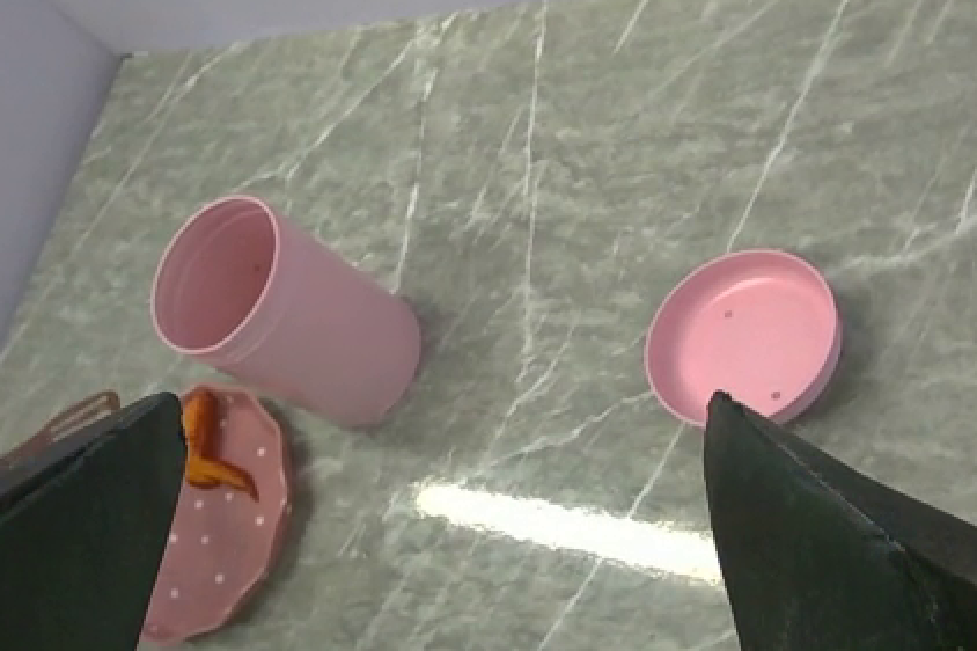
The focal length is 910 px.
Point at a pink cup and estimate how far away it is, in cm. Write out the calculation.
Position in the image: (348, 337)
Edge pixels: (167, 249), (414, 372)
Size in pixels = √((414 - 167)² + (372 - 249)²) = 276 px
Real size ≈ 18.4 cm
Depth = focal length × real size / size in pixels = 910 × 18.4 / 276 = 60.7 cm
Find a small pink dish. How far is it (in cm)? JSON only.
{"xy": [748, 330], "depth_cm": 53.2}
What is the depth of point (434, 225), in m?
0.693
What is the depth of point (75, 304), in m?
0.881
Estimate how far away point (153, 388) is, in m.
0.778
